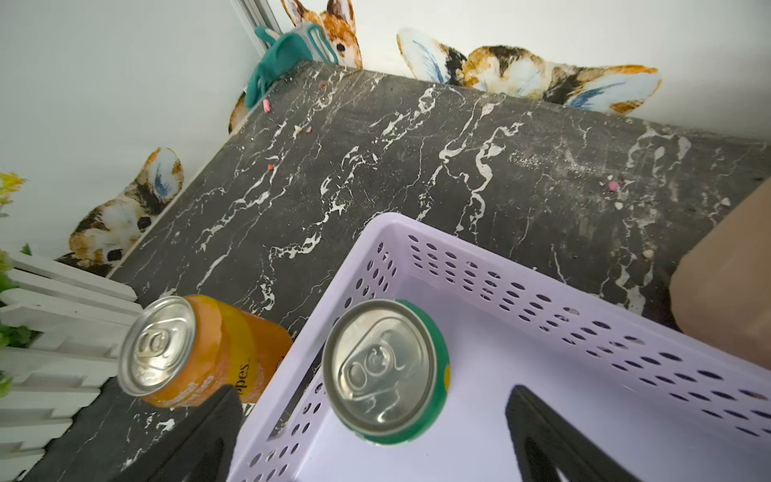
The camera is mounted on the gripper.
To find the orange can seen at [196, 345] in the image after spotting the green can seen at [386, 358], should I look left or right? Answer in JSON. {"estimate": "left"}
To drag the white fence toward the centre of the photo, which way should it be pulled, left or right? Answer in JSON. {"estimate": "right"}
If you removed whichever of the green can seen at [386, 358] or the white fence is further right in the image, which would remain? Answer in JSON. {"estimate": "the white fence"}
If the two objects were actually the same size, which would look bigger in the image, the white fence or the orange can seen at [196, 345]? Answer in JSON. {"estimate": "the orange can"}
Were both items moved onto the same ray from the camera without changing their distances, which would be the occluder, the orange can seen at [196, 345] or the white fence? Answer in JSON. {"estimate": "the orange can"}
